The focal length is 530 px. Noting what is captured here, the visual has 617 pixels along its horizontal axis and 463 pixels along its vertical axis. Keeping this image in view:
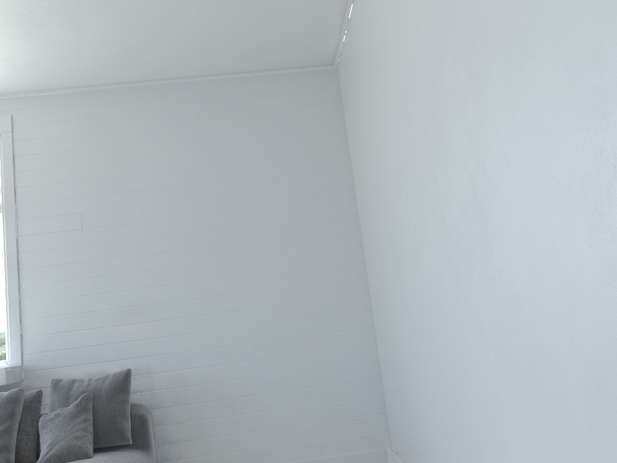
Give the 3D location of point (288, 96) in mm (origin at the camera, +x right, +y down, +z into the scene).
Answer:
(-187, -1377, 5095)

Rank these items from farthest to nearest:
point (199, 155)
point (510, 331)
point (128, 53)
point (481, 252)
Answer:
point (199, 155)
point (128, 53)
point (481, 252)
point (510, 331)

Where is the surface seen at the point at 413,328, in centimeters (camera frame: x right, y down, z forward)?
(67, 56, 341)

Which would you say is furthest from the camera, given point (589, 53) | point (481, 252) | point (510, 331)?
point (481, 252)

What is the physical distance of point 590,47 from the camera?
1.36 m

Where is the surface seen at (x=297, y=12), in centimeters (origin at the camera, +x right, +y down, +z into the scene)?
(-8, -180, 421)

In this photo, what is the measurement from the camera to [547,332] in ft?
5.71

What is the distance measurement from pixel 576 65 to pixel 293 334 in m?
3.66

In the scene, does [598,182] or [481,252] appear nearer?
[598,182]

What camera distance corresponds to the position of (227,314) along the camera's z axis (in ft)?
15.5

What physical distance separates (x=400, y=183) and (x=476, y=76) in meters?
1.30

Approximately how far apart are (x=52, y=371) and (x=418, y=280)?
3.28 meters

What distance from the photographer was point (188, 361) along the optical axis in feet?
15.3

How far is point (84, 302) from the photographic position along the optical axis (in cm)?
467

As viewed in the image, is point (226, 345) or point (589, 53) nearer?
point (589, 53)

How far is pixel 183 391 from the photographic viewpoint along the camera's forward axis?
460 cm

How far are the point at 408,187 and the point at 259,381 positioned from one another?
2379 mm

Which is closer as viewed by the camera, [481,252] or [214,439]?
[481,252]

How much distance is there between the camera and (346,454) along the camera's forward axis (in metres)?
4.59

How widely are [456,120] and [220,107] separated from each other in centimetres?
319

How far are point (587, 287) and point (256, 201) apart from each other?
3676 mm

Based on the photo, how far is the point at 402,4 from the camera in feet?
9.42

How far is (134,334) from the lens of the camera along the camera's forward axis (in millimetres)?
4656
